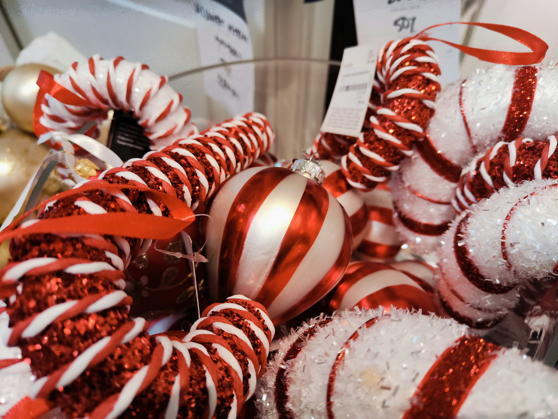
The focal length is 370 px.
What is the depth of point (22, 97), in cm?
26.3
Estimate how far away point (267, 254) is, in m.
0.166
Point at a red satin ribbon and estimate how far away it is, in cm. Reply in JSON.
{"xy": [499, 55], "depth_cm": 20.5}
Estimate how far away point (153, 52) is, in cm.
30.7
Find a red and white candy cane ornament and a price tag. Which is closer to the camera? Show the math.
Red and white candy cane ornament: pixel (108, 95), depth ≈ 21.9 cm
Price tag: pixel (351, 91), depth ≈ 25.0 cm
Depths: 21.9 < 25.0
Closer to the camera: red and white candy cane ornament
